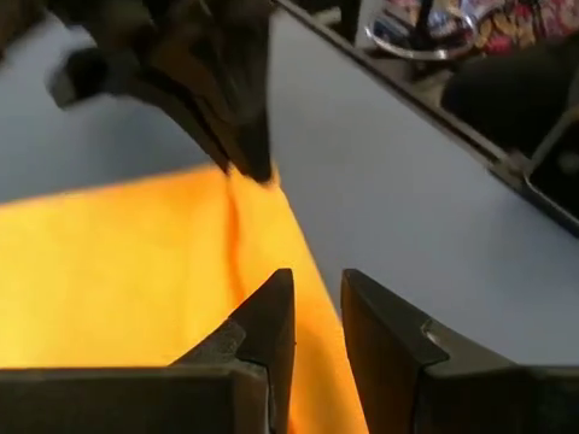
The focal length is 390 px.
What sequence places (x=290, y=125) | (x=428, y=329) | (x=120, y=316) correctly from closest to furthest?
1. (x=428, y=329)
2. (x=120, y=316)
3. (x=290, y=125)

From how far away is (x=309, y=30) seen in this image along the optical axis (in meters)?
0.31

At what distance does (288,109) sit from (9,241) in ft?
0.56

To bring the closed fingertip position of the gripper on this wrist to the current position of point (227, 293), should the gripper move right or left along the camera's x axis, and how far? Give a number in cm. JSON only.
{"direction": "left", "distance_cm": 3.4}

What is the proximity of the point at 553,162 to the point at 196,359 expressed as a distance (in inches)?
7.14

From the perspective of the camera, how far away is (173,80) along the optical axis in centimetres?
17.7

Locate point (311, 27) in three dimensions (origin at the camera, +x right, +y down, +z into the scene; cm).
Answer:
(1.8, -15.2, 31.4)

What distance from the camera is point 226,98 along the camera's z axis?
169mm

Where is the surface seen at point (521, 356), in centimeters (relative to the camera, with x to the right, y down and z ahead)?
(8.8, 5.3, 14.8)

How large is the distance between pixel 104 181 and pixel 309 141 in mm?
116

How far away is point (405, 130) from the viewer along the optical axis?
0.23 m

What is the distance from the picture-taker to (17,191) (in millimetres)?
208

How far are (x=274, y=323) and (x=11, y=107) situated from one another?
0.901 feet

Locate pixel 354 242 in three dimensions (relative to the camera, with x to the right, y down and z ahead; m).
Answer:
(0.030, 0.012, 0.183)

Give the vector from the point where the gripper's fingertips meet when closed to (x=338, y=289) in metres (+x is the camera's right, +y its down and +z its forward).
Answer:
(0.013, 0.011, 0.058)

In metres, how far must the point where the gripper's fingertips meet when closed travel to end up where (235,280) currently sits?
0.07

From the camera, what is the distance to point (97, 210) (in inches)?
7.75

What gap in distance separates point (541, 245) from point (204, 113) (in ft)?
0.55

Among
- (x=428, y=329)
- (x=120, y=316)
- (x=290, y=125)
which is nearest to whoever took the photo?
(x=428, y=329)

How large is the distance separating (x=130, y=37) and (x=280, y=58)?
14.0 cm

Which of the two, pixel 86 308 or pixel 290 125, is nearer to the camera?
pixel 86 308

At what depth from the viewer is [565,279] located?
0.553 feet

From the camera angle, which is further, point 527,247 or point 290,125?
point 290,125

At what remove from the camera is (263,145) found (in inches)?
7.38

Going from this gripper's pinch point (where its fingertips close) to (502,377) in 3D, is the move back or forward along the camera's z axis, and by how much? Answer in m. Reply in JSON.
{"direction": "back", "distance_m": 0.070}

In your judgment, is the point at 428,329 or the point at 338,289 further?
the point at 338,289

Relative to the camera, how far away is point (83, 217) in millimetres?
194
